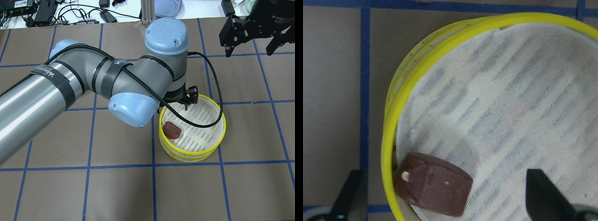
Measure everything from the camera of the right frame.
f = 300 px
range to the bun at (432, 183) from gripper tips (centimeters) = 6.7
